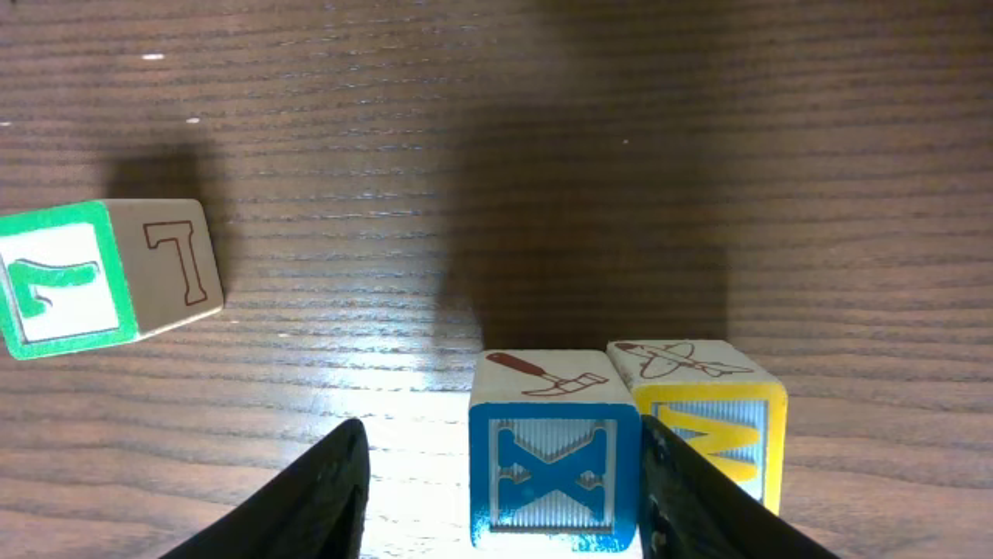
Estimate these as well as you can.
Sweeping a vertical line from the image's left edge toward its right, would it reach the blue-faced wooden cube @ 553,412 before the green block @ 67,312? Answer: No.
Trimming the image upward from its lower edge, which of the blue-faced wooden cube @ 553,412 or the green block @ 67,312 is the first to be trimmed off? Answer: The blue-faced wooden cube.
Which object has less sideways clearance from the picture's right border, the green block @ 67,312 or the blue-faced wooden cube @ 553,412? Answer: The blue-faced wooden cube.
